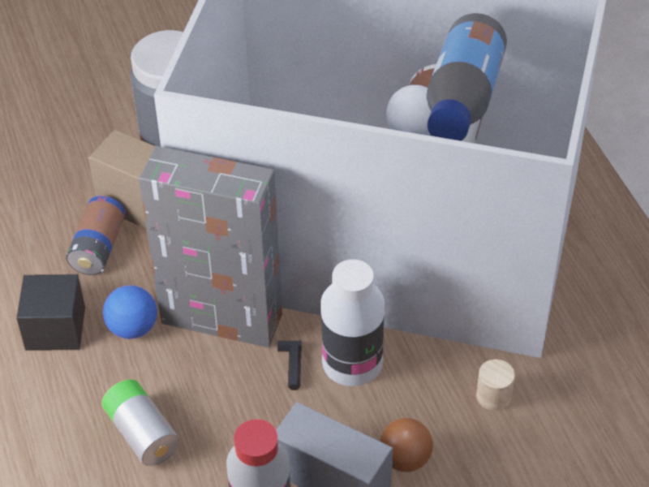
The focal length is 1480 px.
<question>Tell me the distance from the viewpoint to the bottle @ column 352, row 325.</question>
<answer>Approx. 110.1 cm</answer>
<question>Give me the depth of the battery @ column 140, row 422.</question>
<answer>Approx. 110.0 cm</answer>
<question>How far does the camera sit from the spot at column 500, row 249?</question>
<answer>Approx. 109.0 cm</answer>
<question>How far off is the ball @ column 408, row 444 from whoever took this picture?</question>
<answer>Approx. 107.9 cm</answer>
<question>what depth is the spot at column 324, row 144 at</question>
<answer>Approx. 105.3 cm</answer>
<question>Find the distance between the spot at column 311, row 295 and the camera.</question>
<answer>Approx. 118.9 cm</answer>
